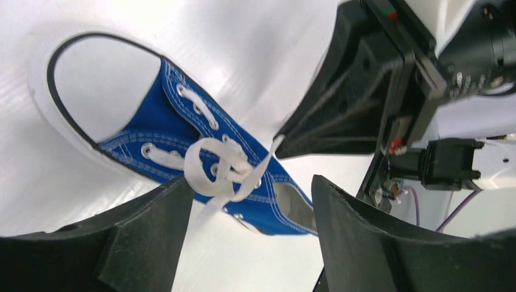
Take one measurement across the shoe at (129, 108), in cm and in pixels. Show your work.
Real size ≈ 19.6 cm
Edge pixels: (31, 65), (293, 180)
Size in pixels = √((293 − 31)² + (180 − 65)²) = 286 px
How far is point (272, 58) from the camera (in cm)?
29.7
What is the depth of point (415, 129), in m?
0.167
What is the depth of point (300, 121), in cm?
19.8
